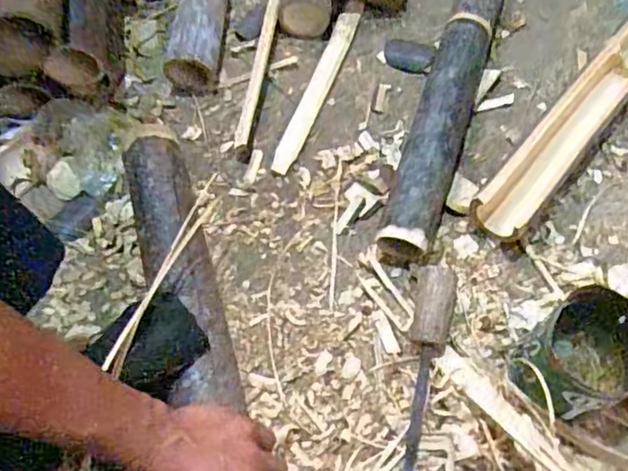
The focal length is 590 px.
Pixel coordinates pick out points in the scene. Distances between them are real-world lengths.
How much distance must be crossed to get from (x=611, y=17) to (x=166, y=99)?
1.993 feet

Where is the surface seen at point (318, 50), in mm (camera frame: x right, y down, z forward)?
(6, -252, 810)

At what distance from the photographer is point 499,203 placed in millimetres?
662

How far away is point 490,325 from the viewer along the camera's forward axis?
2.045ft

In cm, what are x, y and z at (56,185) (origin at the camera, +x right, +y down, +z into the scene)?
(-32.0, -6.2, 74.3)

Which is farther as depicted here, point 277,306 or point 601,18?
point 601,18

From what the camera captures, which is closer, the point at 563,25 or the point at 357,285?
the point at 357,285

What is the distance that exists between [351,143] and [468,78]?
161 millimetres

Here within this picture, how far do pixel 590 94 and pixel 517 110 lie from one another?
89 mm

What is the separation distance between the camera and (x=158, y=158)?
674mm

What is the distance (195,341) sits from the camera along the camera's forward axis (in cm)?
56.5

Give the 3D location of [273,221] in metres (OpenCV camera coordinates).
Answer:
(-0.048, -0.016, 0.704)

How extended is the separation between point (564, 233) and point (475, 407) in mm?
230

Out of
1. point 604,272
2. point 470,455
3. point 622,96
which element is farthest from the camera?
point 622,96

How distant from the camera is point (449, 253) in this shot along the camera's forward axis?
0.67 meters

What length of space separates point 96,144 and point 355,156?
316 mm

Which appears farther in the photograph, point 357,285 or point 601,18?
point 601,18

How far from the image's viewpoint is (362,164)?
2.383ft

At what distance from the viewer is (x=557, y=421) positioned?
55.6 centimetres

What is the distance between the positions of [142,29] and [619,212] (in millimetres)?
660

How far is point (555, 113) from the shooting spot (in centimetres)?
67.7

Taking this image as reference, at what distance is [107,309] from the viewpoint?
0.65 m

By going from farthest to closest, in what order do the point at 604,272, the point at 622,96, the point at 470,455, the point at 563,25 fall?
the point at 563,25 → the point at 622,96 → the point at 604,272 → the point at 470,455
